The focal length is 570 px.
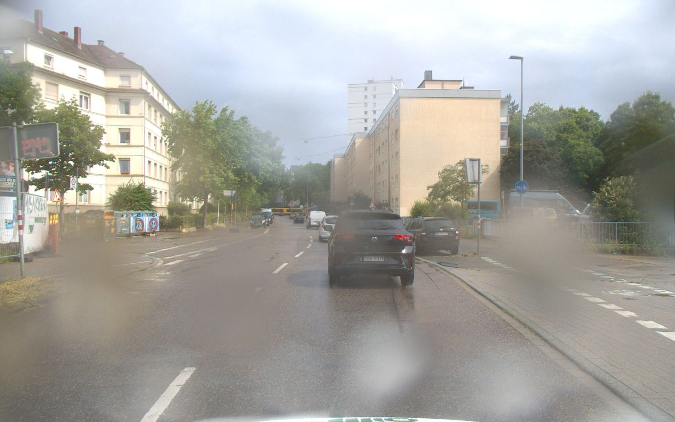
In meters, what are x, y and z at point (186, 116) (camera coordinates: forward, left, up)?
(47.51, 13.08, 7.22)

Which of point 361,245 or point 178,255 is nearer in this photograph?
point 361,245

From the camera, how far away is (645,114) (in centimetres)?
6988

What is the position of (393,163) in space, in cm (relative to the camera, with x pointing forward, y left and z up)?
(7352, -660, 543)

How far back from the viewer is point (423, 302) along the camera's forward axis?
10.9m

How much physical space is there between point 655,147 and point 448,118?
2355 cm

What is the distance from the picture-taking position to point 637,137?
67509 mm

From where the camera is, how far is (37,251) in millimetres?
19765

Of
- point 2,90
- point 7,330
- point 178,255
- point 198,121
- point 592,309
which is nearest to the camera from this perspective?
point 7,330

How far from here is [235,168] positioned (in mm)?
50985

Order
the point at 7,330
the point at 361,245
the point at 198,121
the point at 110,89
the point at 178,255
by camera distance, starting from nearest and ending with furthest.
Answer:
the point at 7,330 → the point at 361,245 → the point at 178,255 → the point at 198,121 → the point at 110,89

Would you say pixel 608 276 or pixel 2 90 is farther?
pixel 2 90

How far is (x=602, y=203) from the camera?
2183 centimetres

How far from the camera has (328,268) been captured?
432 inches

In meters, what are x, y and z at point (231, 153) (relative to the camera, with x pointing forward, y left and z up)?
(49.24, 9.65, 4.47)

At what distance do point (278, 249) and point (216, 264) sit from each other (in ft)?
20.7

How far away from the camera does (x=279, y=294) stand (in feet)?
34.2

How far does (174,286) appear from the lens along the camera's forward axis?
11.6m

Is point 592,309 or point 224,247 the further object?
point 224,247

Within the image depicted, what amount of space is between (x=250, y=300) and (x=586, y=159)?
66123 mm

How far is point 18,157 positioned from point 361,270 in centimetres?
754

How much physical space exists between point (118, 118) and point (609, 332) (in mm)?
60806

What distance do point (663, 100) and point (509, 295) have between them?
71867 mm
